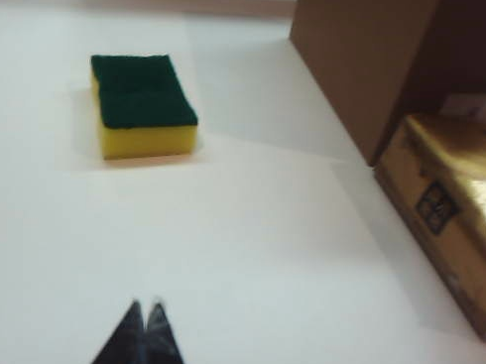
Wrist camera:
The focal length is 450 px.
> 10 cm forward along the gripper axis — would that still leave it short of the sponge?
yes
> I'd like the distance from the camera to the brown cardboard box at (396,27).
31.8 cm
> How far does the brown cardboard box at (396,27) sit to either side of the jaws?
15.2 cm to the right
